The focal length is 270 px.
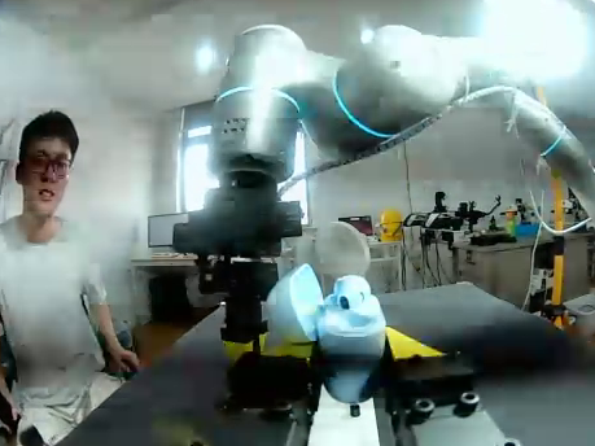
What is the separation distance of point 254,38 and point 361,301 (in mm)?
305

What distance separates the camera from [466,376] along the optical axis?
6.1 cm

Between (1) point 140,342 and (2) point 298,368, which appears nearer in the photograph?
(2) point 298,368

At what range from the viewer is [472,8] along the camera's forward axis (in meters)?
1.323

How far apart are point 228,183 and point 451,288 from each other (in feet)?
2.055

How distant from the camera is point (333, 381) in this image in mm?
93

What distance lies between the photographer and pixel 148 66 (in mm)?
2037

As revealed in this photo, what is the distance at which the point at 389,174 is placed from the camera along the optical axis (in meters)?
2.643

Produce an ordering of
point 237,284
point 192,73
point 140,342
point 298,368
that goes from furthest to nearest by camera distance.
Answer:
1. point 192,73
2. point 140,342
3. point 237,284
4. point 298,368

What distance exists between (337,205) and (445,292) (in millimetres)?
2178

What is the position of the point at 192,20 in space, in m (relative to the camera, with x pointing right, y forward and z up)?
(-0.915, 1.585, 1.552)

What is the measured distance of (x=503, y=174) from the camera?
2335mm

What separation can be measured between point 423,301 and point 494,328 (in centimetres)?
22.9

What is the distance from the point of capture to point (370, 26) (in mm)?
1799

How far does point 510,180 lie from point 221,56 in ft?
10.730

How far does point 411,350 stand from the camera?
0.082 metres

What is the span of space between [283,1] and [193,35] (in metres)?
0.799

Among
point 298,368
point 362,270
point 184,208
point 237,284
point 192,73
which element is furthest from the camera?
point 184,208

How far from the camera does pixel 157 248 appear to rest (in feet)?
8.847

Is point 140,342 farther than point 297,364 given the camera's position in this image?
Yes

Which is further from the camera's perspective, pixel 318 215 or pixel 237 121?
pixel 318 215

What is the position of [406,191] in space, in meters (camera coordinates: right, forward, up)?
(1.098, 2.605, 0.330)

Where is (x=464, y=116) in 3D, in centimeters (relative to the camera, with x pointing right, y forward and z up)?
(179.1, 243.4, 121.8)
